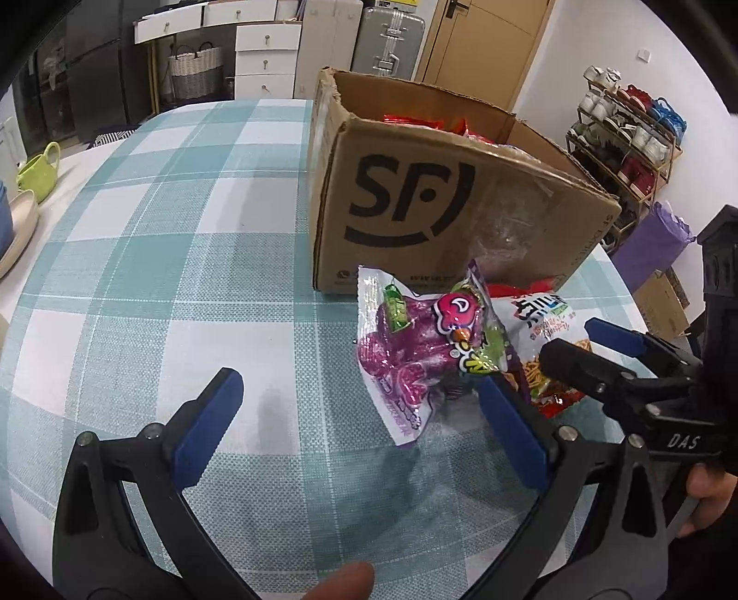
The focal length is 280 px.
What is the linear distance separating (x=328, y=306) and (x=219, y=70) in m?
2.23

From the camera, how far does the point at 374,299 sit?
0.505 ft

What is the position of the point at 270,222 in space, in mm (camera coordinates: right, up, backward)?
(-84, 62, -248)

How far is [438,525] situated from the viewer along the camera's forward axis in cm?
12.6

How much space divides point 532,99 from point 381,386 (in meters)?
3.38

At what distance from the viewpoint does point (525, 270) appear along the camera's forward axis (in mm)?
201

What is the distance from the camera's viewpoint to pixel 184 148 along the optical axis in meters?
0.31

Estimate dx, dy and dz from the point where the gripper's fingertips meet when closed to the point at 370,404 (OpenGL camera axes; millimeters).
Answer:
(6, -38, -39)

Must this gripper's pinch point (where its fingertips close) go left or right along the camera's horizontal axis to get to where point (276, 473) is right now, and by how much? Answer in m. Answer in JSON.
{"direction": "left", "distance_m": 0.048}

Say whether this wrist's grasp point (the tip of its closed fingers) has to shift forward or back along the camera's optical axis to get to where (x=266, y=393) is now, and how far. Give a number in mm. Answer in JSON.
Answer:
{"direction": "forward", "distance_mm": 30}

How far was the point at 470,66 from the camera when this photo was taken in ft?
6.35

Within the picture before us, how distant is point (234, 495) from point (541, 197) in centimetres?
25.3

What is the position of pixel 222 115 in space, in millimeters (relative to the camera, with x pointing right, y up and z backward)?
(-248, 311, -392)

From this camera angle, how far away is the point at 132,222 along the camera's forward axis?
21.6cm

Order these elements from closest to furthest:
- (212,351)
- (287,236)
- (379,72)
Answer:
(212,351) < (287,236) < (379,72)

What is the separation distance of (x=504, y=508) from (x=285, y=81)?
7.200 ft

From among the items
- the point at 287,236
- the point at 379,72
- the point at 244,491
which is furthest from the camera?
the point at 379,72

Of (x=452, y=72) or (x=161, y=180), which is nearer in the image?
(x=161, y=180)

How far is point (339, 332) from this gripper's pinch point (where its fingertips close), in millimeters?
68

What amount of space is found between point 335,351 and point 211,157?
297mm

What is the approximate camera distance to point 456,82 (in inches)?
82.11

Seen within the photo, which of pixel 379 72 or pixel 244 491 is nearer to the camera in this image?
pixel 244 491

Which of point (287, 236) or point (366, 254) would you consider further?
point (287, 236)

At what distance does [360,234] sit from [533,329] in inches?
4.94

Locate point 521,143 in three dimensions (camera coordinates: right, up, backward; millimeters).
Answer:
(188, 172, -262)

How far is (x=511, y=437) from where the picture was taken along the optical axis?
0.08 metres

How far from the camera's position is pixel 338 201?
0.455 feet
